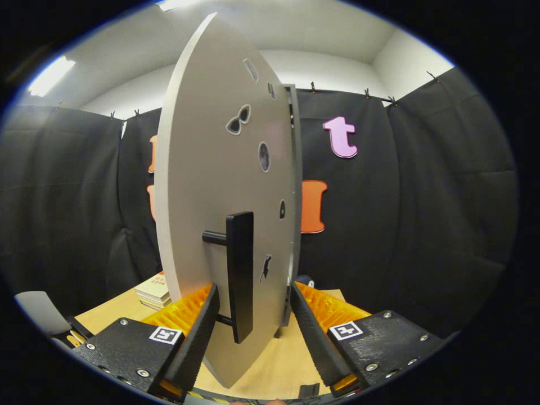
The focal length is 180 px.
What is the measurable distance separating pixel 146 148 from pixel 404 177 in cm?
154.2

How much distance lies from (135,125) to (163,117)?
137.4 cm

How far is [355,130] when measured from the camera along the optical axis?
83.4 cm

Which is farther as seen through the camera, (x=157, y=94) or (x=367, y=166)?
(x=157, y=94)

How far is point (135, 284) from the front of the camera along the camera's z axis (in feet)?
2.912

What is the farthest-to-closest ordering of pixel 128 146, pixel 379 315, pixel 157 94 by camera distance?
pixel 157 94 → pixel 128 146 → pixel 379 315

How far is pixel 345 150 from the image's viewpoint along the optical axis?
2.787ft

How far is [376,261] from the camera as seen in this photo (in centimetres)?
83.7

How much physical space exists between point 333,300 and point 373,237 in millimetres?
898

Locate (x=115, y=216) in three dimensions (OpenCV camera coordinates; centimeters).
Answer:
(-99.5, 9.5, 87.8)

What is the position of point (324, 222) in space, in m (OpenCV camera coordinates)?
(0.274, 0.110, 0.882)

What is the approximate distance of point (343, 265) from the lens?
871 millimetres

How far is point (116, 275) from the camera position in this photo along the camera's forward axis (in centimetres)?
78.6

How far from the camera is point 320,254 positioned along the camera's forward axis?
2.920 ft

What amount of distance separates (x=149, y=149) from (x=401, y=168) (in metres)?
1.495

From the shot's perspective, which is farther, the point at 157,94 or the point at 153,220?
the point at 157,94

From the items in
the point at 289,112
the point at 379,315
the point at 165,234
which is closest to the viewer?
the point at 379,315

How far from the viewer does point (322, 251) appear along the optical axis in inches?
34.95

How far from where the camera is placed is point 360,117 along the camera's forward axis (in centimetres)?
82.4

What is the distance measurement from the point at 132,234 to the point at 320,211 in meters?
1.170

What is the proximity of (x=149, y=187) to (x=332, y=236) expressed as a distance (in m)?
1.101

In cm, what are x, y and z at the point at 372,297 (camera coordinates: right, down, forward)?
(63.7, 63.7, 83.7)

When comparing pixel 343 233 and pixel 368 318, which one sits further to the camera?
pixel 343 233
